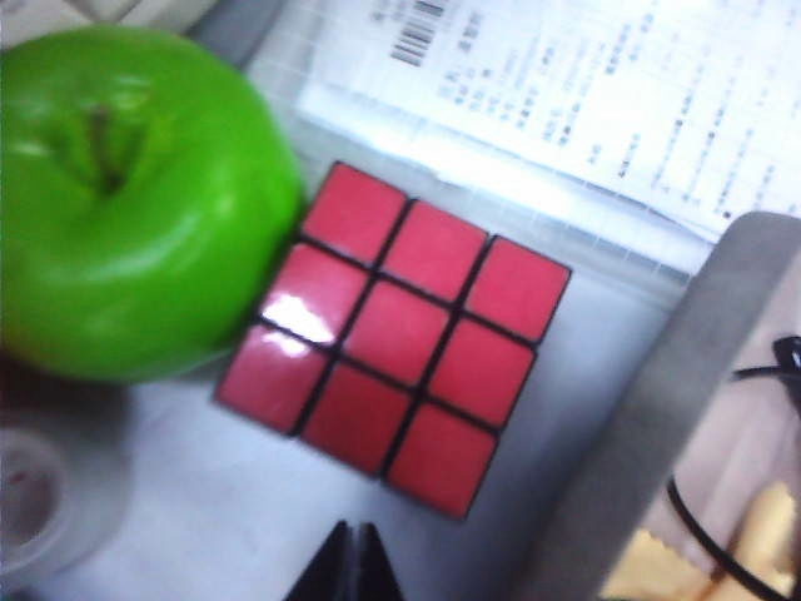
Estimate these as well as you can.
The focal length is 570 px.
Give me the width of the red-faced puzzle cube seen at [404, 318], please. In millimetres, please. Approximately 55 mm.
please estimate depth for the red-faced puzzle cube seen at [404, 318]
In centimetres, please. Approximately 11.7 cm.
